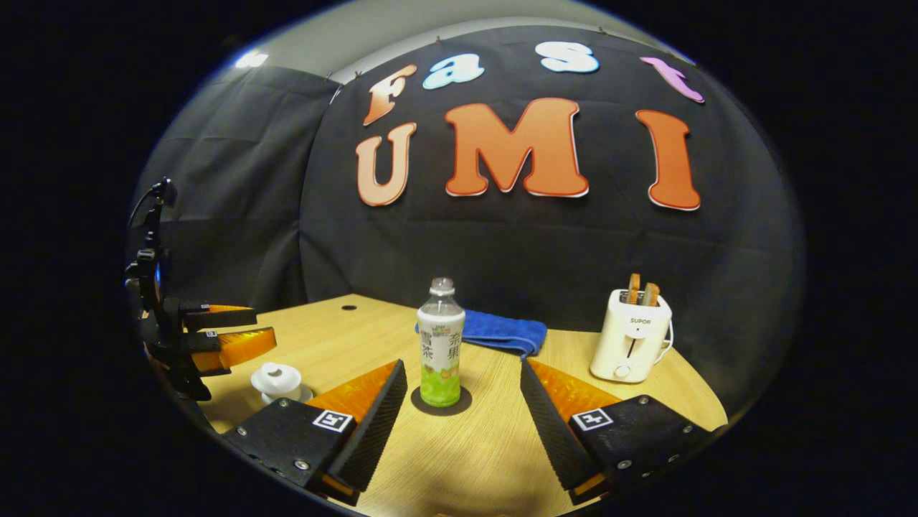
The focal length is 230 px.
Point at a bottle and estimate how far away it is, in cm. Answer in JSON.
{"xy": [439, 345], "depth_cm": 25.6}
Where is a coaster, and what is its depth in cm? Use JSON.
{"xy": [442, 411], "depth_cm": 26.7}
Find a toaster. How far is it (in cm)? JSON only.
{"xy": [632, 343], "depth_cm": 28.4}
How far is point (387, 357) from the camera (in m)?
0.410
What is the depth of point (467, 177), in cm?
60.9
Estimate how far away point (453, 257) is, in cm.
66.2
